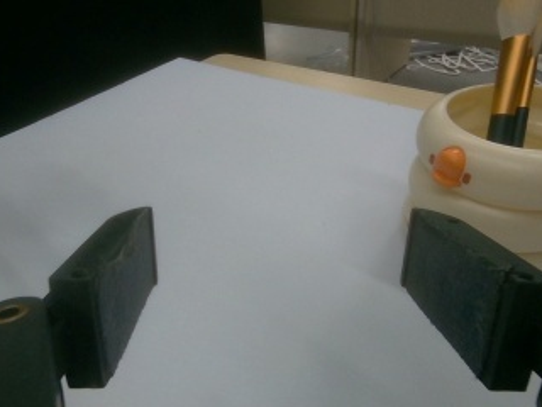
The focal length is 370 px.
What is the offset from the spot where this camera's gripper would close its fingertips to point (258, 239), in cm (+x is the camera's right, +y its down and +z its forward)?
(-1.1, 2.2, 18.1)

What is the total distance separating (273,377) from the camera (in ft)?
0.69

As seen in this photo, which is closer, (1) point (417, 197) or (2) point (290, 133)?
(1) point (417, 197)

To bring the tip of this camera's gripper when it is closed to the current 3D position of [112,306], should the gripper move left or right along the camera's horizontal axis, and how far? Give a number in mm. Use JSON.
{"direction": "left", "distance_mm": 32}

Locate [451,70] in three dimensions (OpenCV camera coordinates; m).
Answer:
(1.011, -0.750, 2.140)

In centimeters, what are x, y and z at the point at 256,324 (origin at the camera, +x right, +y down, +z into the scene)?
(-1.0, 7.8, 23.6)

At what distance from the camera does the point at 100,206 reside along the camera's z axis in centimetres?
34.2

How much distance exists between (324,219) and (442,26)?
1575 millimetres

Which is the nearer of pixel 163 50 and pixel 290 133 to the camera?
pixel 290 133

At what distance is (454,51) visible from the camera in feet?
7.67

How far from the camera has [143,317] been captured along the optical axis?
0.806ft

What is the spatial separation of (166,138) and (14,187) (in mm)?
173

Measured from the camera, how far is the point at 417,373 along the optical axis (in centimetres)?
20.6

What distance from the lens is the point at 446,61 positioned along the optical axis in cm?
223.8

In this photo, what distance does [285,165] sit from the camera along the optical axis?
1.212 feet

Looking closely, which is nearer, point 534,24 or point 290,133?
point 534,24

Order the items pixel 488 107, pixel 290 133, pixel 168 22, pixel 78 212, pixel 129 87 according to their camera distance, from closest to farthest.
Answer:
pixel 488 107, pixel 78 212, pixel 290 133, pixel 129 87, pixel 168 22

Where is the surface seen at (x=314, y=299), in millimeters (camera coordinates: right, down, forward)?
(28, 64, 248)

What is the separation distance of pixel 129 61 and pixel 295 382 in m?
0.92

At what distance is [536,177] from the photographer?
0.18 metres

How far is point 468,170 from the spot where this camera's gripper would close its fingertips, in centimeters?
13.4

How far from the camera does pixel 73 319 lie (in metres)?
0.06

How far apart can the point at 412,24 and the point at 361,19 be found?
21.8 cm

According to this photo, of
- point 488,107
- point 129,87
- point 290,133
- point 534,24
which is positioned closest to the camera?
point 534,24

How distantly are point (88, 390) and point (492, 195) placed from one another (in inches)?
9.82

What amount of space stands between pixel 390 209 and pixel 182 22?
96.2 cm

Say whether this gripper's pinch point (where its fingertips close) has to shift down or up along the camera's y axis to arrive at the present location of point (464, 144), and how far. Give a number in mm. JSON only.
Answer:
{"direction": "up", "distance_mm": 37}
